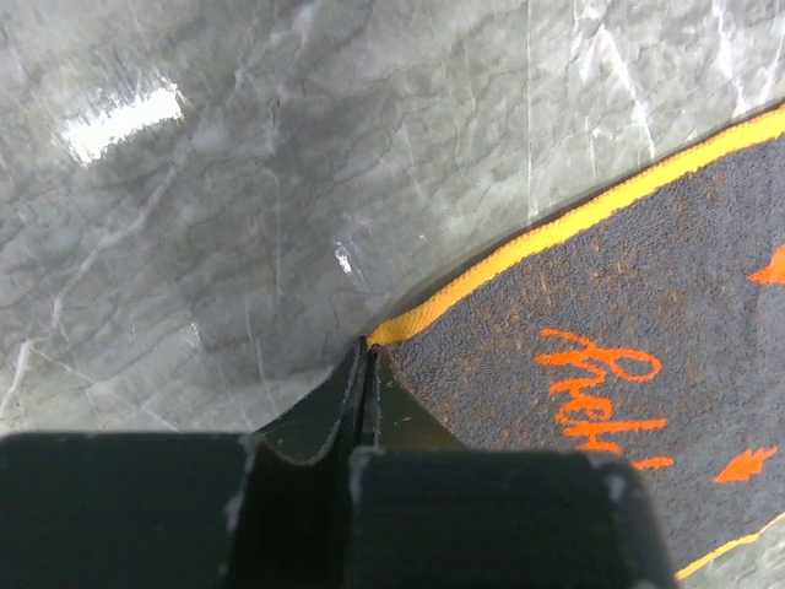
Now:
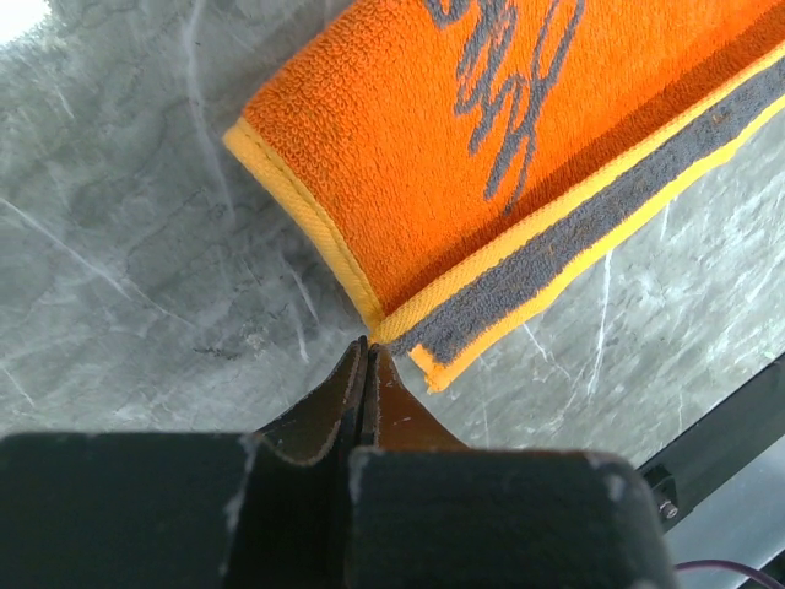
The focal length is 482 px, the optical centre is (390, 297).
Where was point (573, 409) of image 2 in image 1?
out of view
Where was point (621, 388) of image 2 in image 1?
out of view
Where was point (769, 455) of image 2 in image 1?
out of view
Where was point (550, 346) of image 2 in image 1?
out of view
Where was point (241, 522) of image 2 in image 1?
on the gripper
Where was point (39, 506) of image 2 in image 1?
on the gripper
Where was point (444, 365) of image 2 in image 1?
out of view
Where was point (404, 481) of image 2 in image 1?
on the gripper
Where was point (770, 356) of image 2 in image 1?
out of view
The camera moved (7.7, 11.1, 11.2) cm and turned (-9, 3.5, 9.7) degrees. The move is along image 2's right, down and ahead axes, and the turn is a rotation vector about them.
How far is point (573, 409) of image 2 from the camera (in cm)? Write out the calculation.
Same point in image 1: out of view, so can't triangulate
Depth ≈ 24.9 cm
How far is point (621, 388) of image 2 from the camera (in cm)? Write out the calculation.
Same point in image 1: out of view, so can't triangulate
Depth ≈ 25.9 cm
